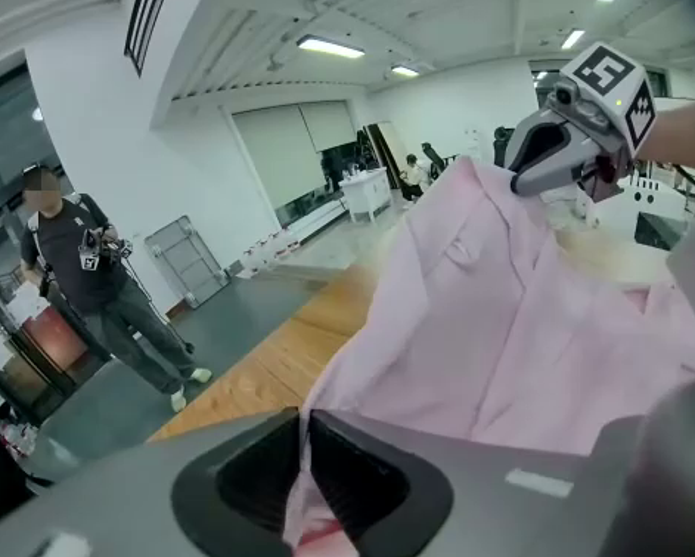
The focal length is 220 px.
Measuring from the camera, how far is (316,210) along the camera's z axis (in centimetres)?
441.6

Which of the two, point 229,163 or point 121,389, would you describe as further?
point 229,163

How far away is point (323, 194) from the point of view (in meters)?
4.647

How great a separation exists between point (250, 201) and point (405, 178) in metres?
2.647

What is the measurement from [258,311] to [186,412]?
1.955 m

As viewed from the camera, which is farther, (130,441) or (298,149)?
(298,149)

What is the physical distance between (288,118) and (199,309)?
3.792m

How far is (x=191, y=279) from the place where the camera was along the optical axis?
2430 mm

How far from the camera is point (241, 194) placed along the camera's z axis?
119.62 inches

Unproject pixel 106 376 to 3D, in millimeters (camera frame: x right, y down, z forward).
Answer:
(-2902, 1164, 1582)

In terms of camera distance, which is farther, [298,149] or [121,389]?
[298,149]

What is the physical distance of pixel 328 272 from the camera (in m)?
2.545

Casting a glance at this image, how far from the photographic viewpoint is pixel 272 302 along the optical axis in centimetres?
216.8

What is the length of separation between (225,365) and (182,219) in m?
2.068

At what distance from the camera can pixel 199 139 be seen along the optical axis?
2.430 meters

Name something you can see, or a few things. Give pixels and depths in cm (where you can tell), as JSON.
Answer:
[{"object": "person", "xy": [96, 297], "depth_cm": 69.6}, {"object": "shirt", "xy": [526, 327]}]

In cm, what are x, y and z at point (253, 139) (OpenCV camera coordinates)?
(-145.6, -235.8, 320.3)

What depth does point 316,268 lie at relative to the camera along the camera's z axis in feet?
9.112
